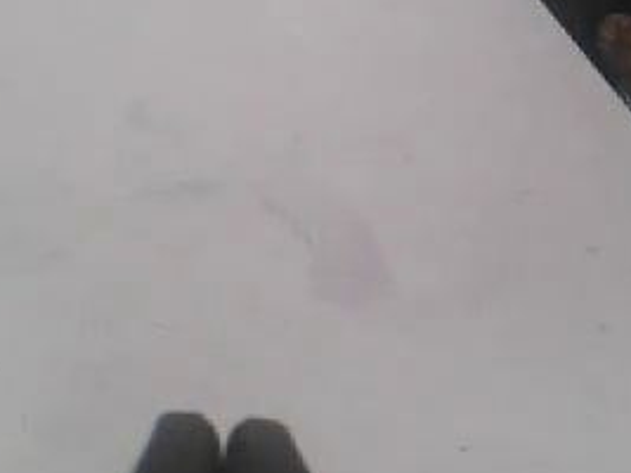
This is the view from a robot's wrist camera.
Prompt: Give me the range from the camera to point (79, 169).
a) 403 millimetres
b) 646 millimetres
Response: a

Prompt: Tell me the distance from the camera to point (105, 228).
a) 832 millimetres
b) 79 millimetres
c) 173 millimetres
d) 379 millimetres
Response: d

Prompt: what's the real distance point (79, 121) to point (324, 365)
a) 149 millimetres
b) 77 millimetres
c) 40 millimetres
d) 21 millimetres
Response: a

Prompt: Please identify which of point (202, 407) and point (79, 121) is nearest the camera.
a) point (79, 121)
b) point (202, 407)
Response: b

Prompt: distance camera point (213, 419)
a) 319 millimetres
b) 462 millimetres
Response: a

Prompt: Report the depth value at point (90, 389).
a) 165 millimetres
b) 84 millimetres
c) 325 millimetres
Response: c

